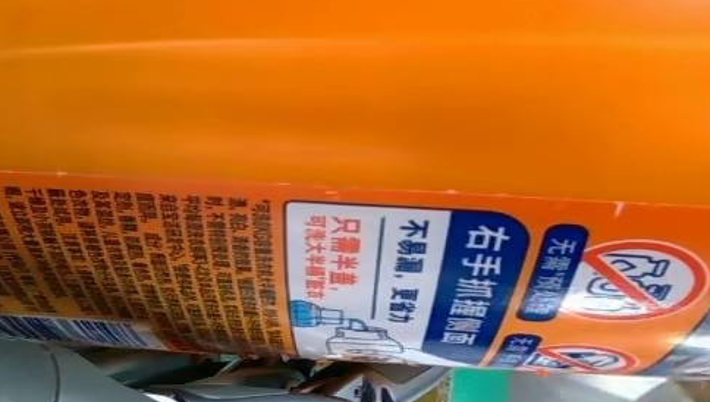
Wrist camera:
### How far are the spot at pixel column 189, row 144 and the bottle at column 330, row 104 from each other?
18 millimetres.

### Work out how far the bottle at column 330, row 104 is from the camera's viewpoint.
78 millimetres.

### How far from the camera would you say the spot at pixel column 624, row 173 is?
80 millimetres.

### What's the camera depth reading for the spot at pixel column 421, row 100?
78 millimetres.

